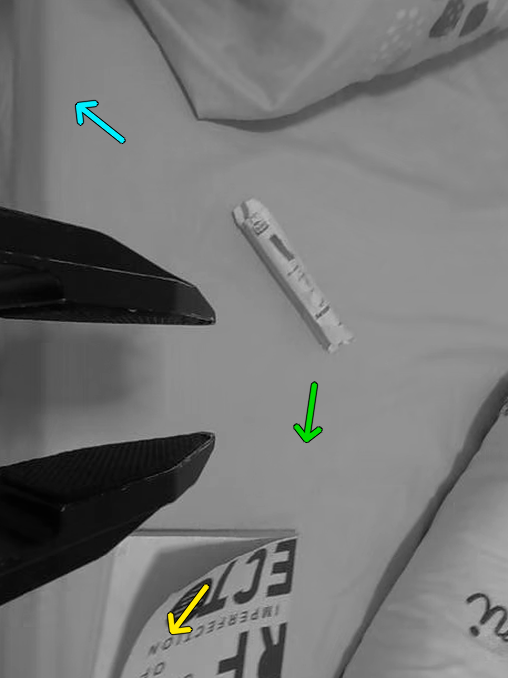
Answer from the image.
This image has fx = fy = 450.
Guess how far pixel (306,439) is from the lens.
38.2 cm or so.
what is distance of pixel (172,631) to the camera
Pixel (172,631) sits about 27.8 cm away.
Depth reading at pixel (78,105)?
Estimated at 32.1 cm.
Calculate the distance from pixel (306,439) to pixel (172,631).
Looks like 17.1 cm.
